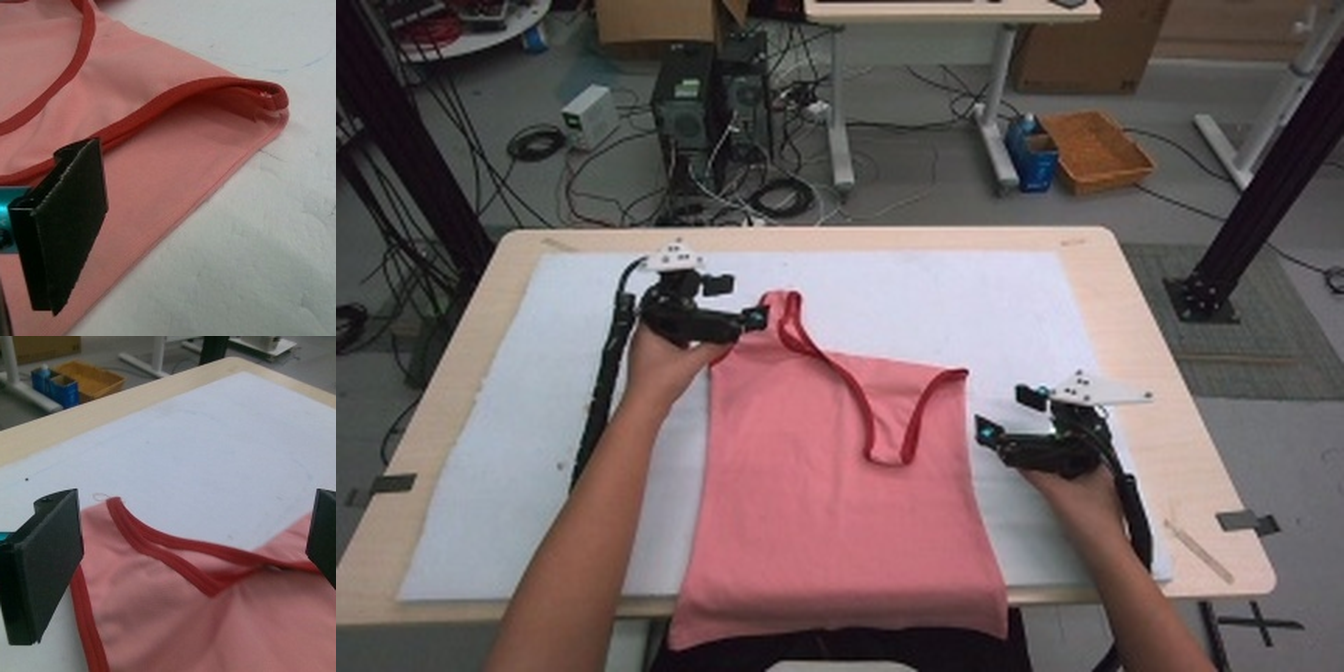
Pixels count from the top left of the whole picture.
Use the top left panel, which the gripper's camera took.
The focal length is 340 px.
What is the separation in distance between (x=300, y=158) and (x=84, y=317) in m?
0.113

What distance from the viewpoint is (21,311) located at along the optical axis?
0.127m

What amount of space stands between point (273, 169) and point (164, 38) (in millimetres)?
156

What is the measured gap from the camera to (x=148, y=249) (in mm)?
137

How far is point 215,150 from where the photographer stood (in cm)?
16.8

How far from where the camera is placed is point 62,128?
0.640 ft

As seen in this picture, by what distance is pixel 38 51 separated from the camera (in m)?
0.283

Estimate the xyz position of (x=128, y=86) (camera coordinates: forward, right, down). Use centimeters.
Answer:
(20.2, -2.3, -4.8)

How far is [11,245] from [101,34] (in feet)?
0.699

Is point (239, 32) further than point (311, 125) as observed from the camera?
Yes

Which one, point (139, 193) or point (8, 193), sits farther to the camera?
point (139, 193)

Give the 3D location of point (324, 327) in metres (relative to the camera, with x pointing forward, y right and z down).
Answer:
(0.107, 0.050, 0.051)

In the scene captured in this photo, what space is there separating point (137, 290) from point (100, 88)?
0.132 m

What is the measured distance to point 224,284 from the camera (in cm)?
12.3

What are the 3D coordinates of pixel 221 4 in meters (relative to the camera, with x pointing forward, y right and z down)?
(0.291, 0.047, -0.143)

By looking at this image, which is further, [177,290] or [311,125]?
[311,125]

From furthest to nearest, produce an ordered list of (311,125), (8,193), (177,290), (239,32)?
(239,32) > (311,125) > (177,290) > (8,193)

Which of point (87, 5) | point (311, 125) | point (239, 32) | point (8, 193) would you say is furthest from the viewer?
point (87, 5)

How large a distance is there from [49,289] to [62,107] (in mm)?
150

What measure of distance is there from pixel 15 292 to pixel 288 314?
0.096m

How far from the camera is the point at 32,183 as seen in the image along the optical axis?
16.7cm

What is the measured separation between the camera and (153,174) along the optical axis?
0.163 m

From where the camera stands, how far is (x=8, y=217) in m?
0.075
